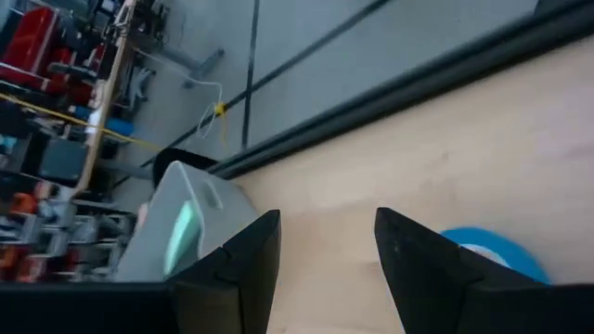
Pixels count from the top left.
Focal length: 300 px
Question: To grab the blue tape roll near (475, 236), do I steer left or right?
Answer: Right

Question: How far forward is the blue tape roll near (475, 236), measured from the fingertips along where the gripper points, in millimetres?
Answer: 45 mm

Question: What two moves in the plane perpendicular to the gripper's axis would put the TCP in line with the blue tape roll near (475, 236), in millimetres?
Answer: Right 87 mm; down 36 mm

